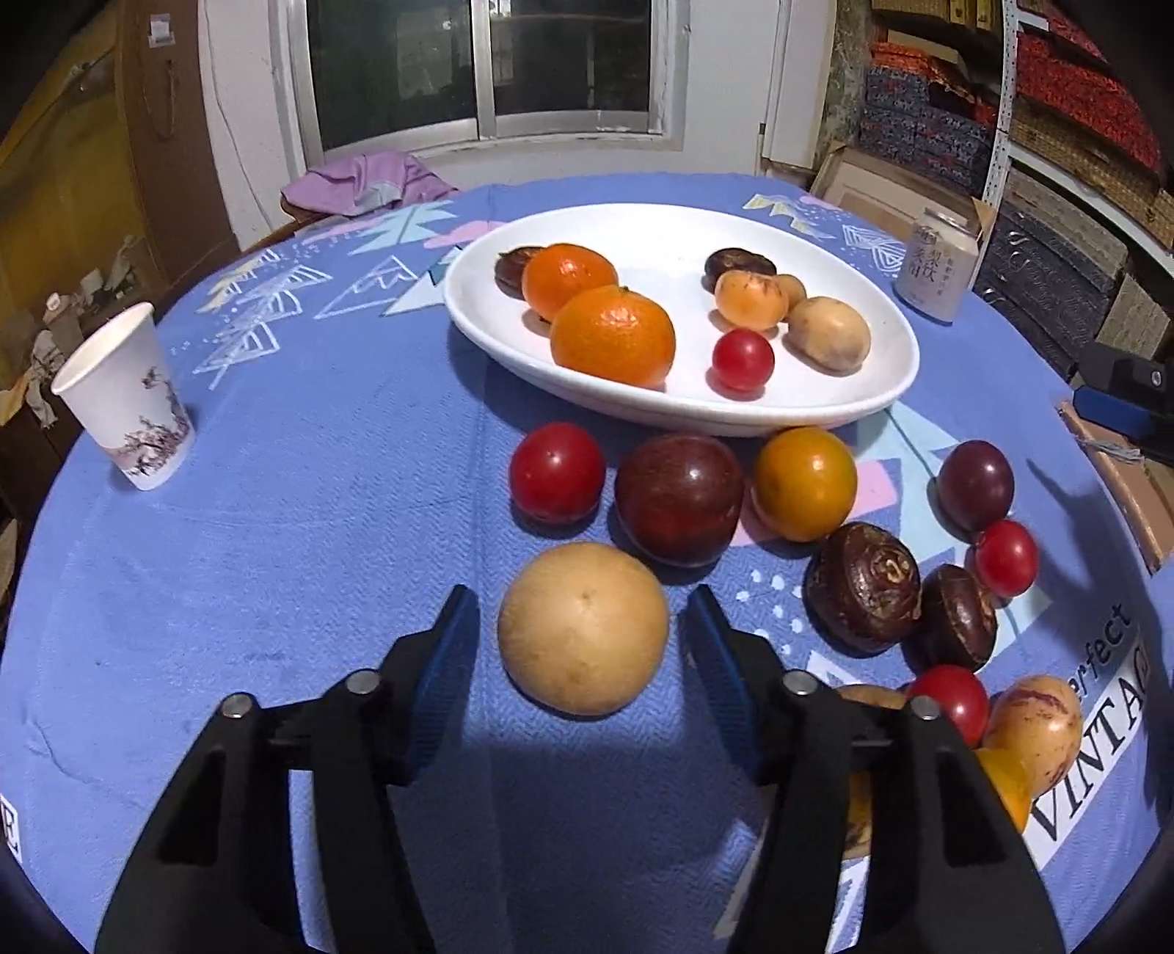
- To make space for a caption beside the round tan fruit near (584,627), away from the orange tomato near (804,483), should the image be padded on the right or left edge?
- Left.
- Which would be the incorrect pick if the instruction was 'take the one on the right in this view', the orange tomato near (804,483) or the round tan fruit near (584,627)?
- The round tan fruit.
